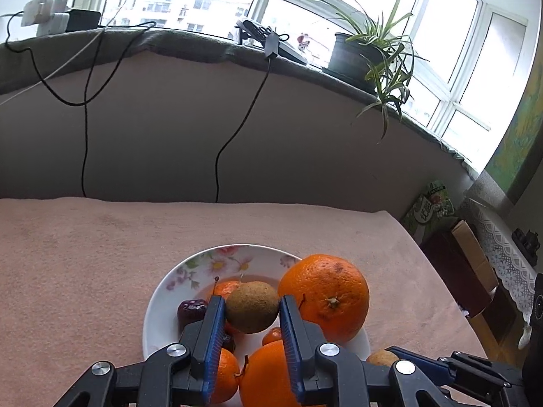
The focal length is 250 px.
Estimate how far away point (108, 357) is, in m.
0.149
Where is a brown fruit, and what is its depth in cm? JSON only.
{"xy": [252, 308], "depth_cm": 11.0}
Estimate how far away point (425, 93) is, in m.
1.274
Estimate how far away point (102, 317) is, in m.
0.169
